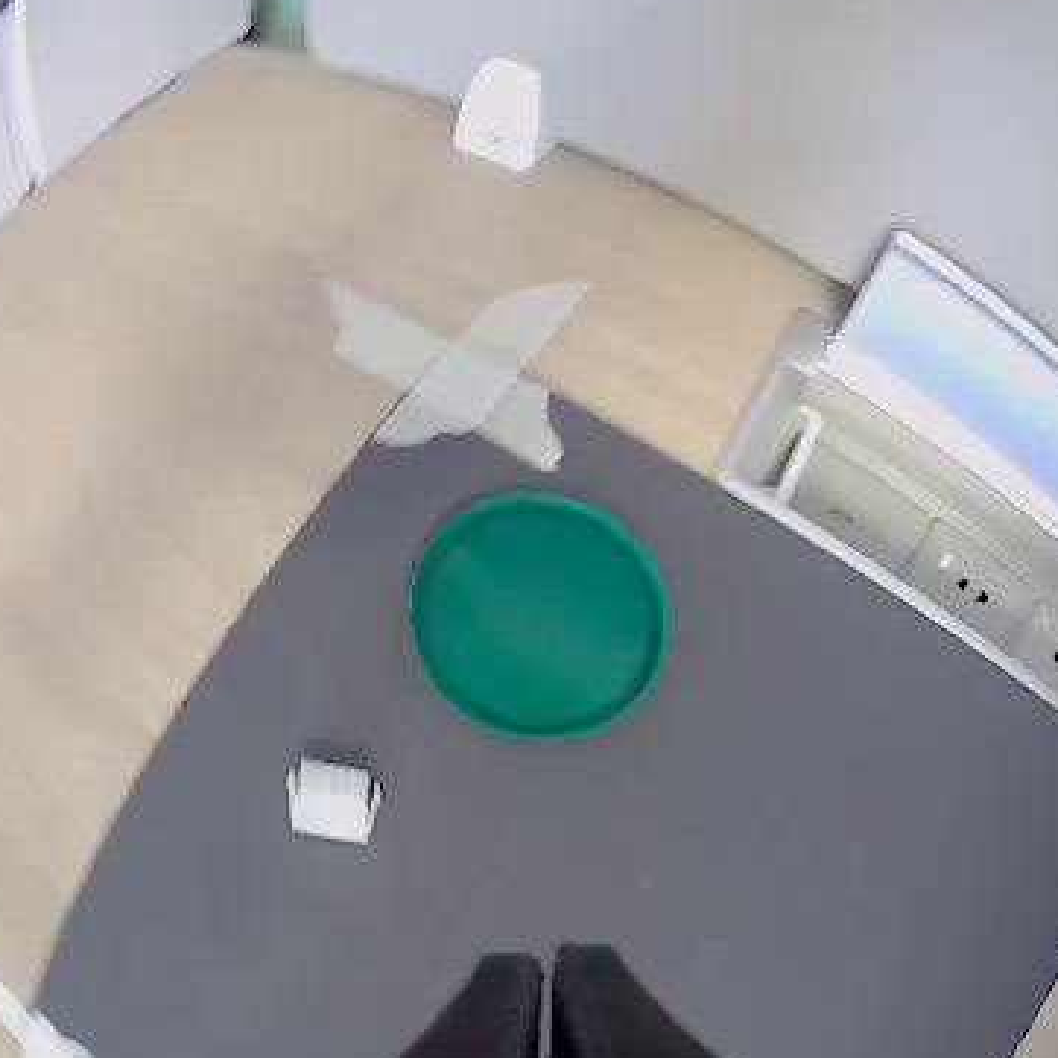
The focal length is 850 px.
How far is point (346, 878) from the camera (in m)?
0.24
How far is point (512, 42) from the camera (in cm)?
31.8
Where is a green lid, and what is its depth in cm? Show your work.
Pixel: (542, 600)
Edges: (413, 615), (664, 615)
Size in the image = 664 - 413 = 251 px
Physical size ≈ 8.5 cm
Depth = focal length * physical size / size in the image = 850 * 8.5 / 251 = 28.8 cm
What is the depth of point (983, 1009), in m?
0.24
